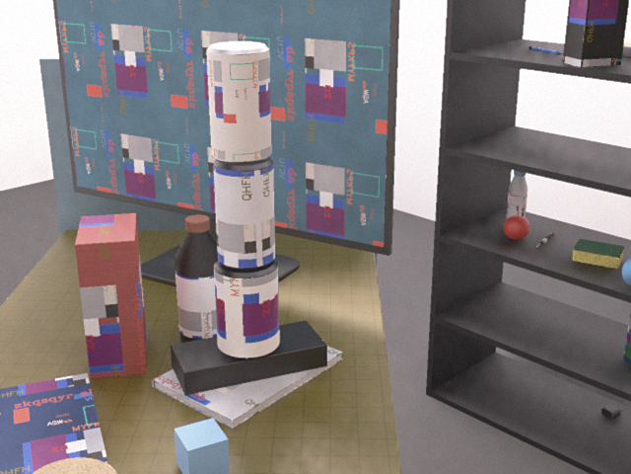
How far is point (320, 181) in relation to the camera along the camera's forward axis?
1.150 meters

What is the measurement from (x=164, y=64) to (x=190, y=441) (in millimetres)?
627

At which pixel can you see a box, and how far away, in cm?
[227, 371], 95.1 cm

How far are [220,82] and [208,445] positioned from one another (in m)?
0.368

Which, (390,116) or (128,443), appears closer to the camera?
(128,443)

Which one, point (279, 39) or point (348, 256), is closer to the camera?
point (279, 39)

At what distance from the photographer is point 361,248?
1153 mm

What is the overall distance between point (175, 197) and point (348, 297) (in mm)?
320

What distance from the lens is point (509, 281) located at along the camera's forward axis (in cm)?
287.2

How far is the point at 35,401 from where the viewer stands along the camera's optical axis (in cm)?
93.3

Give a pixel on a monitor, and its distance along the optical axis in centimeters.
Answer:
(165,112), 125.0 centimeters

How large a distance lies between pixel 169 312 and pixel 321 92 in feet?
1.234

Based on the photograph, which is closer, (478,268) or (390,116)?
(390,116)

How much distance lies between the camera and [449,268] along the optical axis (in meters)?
2.084

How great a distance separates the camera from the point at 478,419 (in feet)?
6.824

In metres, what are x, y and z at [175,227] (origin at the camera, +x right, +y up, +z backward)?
(-0.252, 0.017, -1.473)

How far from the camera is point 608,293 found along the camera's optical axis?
1726mm

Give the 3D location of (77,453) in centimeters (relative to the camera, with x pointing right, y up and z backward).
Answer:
(-24.4, -22.2, -84.2)

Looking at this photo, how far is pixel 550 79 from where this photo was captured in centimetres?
290.5
